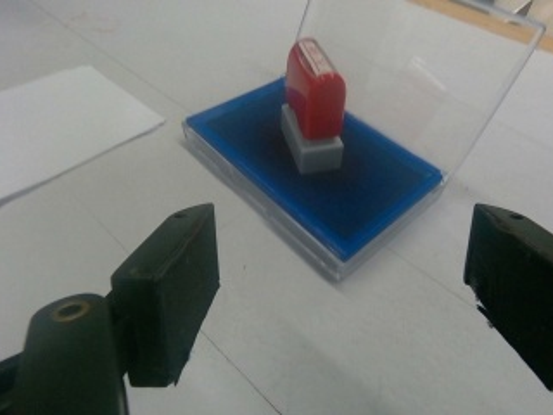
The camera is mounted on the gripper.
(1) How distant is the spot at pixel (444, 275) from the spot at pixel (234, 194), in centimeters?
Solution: 11.9
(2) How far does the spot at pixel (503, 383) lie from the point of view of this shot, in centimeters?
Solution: 14.6
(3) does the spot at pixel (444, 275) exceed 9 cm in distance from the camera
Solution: Yes.
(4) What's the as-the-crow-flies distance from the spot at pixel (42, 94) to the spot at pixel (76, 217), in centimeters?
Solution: 12.6
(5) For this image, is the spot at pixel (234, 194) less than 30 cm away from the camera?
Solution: Yes.
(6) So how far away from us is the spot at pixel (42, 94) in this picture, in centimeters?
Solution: 27.6
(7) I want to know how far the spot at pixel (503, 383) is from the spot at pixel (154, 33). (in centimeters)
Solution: 36.1
